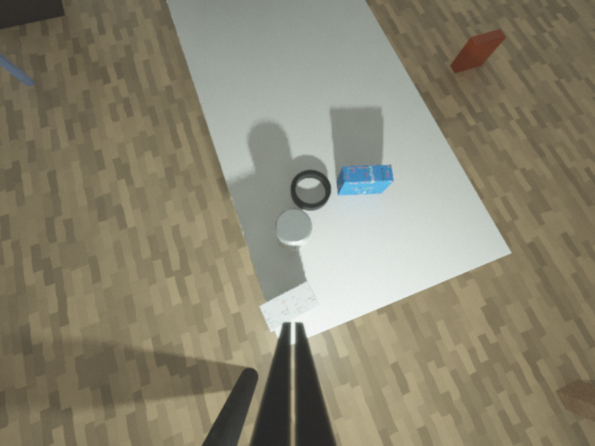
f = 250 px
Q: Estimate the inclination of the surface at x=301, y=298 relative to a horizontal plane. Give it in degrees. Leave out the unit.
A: 0
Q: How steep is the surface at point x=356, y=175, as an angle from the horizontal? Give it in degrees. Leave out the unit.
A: 0
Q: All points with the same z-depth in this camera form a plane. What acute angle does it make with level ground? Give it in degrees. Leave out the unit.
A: 15
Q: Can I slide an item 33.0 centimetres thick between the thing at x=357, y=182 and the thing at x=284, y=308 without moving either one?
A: no
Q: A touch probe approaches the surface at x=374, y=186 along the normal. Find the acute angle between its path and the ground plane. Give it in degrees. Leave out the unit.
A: 1
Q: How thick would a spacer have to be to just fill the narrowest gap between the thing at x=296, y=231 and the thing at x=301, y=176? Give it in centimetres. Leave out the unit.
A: 3.6
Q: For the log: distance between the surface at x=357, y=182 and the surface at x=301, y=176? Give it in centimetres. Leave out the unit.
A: 13.7
